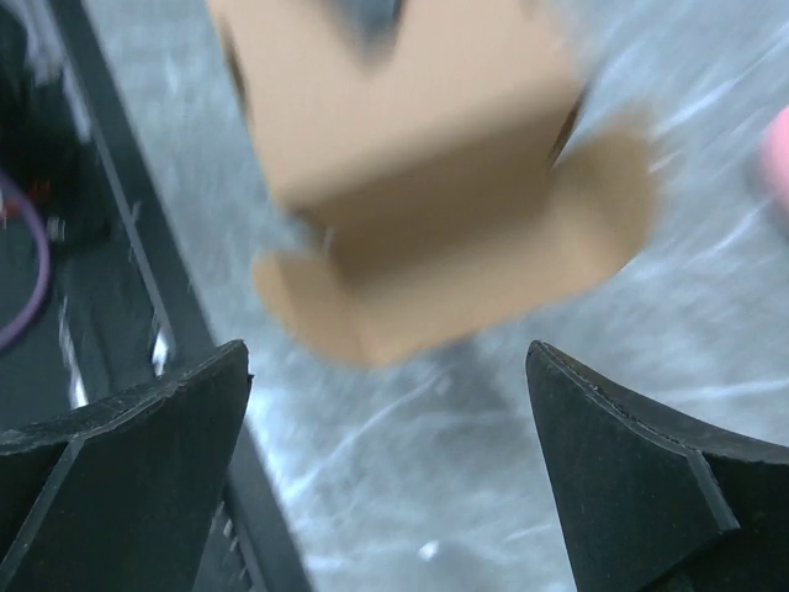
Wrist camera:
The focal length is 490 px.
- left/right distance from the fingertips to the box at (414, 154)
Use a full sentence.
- Lining my fingers up with the box at (414, 154) takes a sideways move of 0.3 inches to the right.
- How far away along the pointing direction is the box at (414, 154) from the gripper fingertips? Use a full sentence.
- The box at (414, 154) lies ahead of the gripper tips, along the gripper axis, by 2.1 inches.
